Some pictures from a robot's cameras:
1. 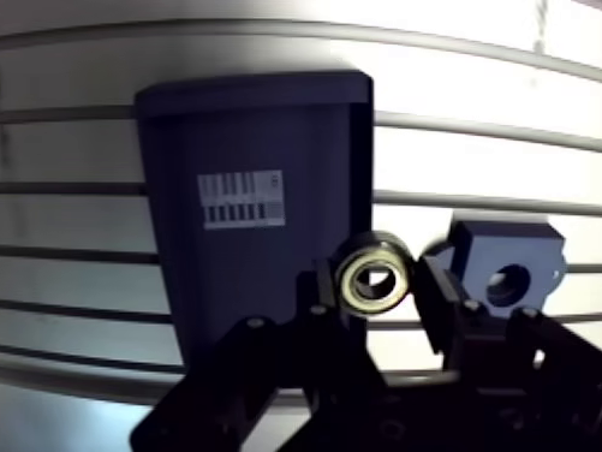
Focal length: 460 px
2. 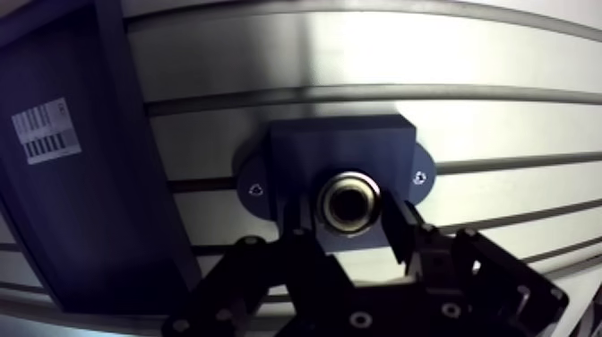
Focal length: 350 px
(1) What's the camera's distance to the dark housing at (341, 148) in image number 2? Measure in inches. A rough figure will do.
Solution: About 7 inches
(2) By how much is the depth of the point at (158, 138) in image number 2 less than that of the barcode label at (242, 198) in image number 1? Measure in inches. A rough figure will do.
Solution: 3 inches
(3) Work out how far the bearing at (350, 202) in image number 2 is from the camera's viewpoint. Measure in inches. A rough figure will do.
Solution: About 7 inches
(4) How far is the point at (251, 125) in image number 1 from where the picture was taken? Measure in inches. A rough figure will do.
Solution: About 10 inches
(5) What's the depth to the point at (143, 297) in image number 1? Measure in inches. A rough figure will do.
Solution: About 12 inches
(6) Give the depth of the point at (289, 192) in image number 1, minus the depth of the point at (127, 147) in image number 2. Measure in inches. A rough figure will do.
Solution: 4 inches
